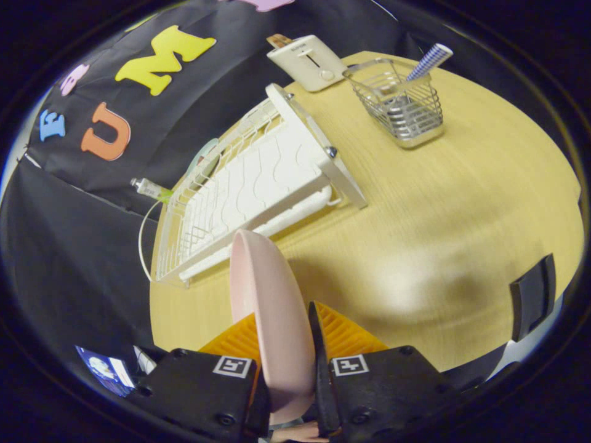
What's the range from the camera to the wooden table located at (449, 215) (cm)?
14.8cm
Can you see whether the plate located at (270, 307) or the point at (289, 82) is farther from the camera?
the point at (289, 82)
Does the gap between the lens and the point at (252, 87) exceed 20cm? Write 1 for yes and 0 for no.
1
